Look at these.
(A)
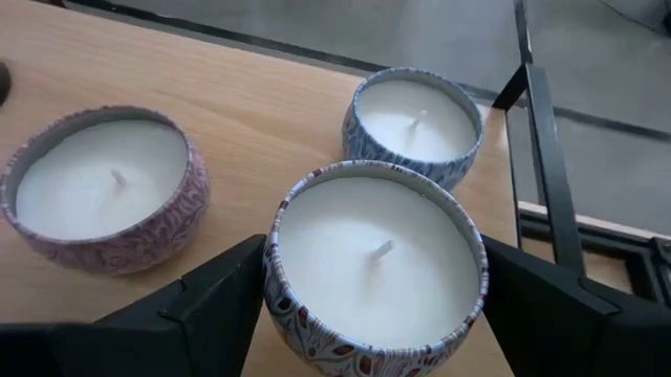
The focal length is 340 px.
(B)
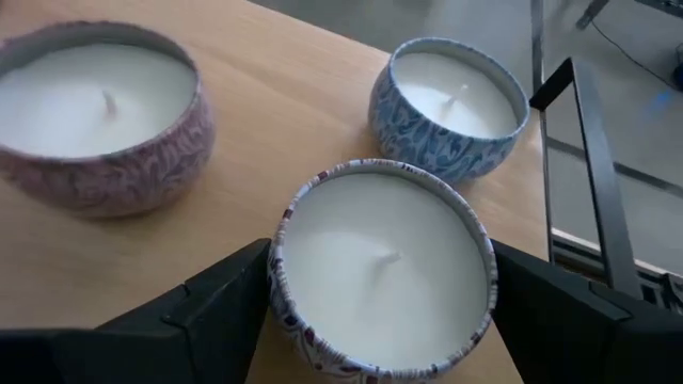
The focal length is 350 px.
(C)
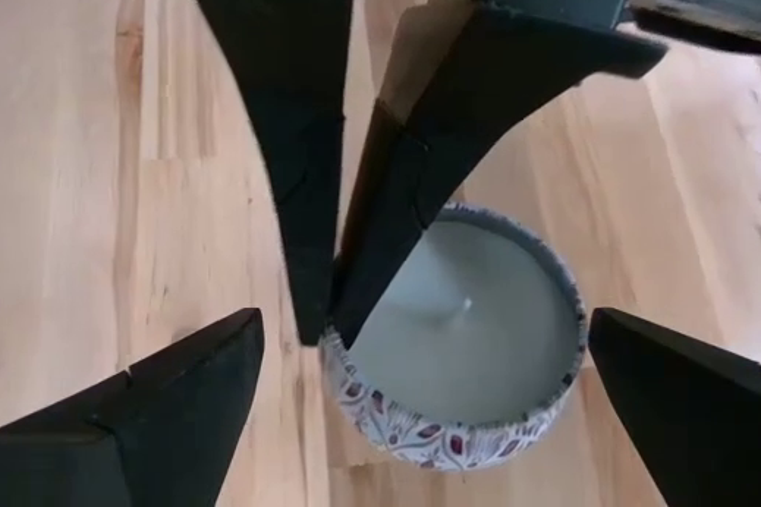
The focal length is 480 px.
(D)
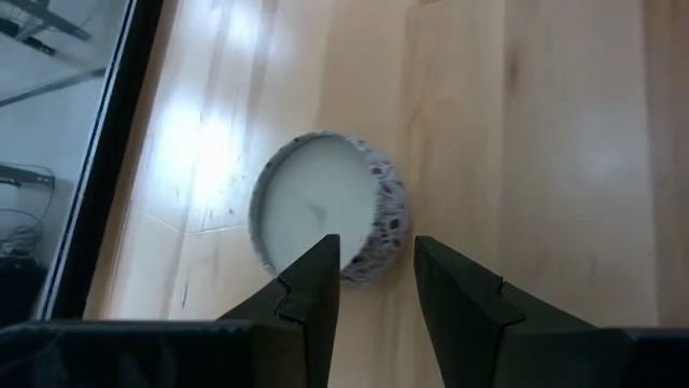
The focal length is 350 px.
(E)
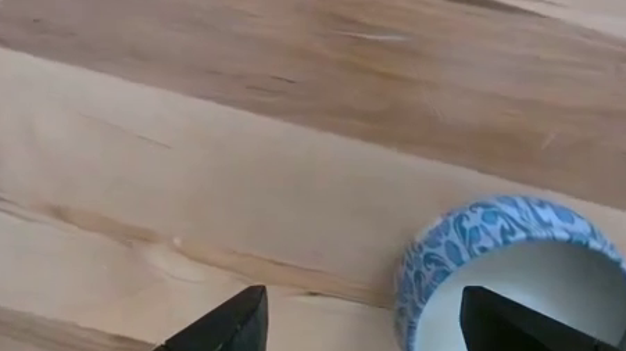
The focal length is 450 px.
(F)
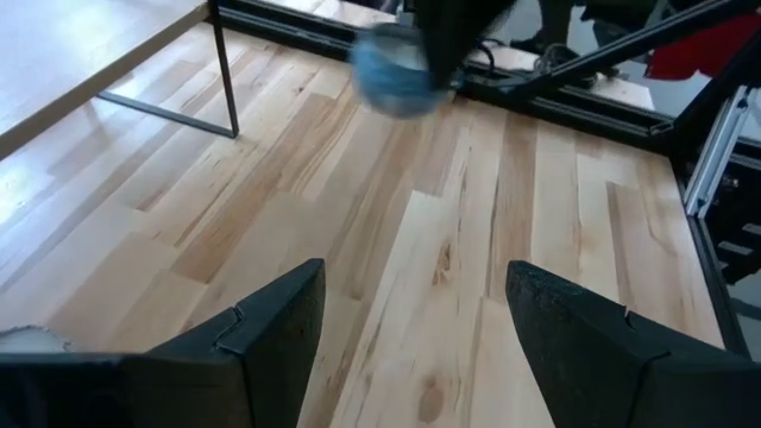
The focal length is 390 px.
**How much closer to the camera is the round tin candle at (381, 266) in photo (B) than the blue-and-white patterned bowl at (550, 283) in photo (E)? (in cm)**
3.0

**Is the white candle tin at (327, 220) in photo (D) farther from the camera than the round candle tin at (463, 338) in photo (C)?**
yes

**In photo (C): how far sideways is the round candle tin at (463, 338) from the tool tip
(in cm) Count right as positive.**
0.5

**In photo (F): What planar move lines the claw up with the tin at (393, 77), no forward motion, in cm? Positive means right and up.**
(-0.5, 5.5)

